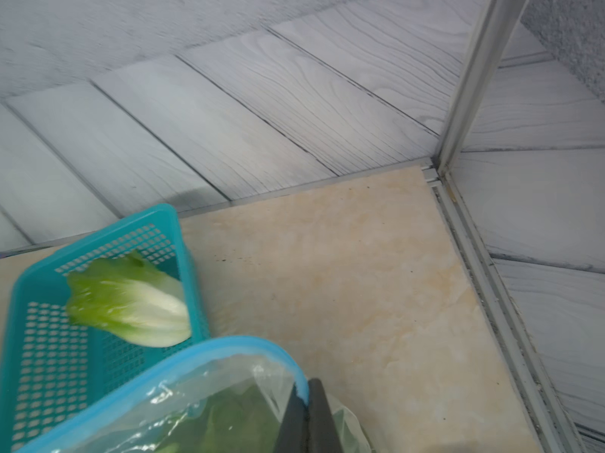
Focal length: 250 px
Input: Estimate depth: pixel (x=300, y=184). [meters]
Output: 0.484
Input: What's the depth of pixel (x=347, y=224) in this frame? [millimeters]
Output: 435
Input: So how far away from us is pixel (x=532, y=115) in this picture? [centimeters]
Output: 29.6
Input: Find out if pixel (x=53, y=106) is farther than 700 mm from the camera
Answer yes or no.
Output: No
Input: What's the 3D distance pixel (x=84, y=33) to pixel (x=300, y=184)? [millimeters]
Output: 329
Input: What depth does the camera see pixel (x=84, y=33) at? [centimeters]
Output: 30.6
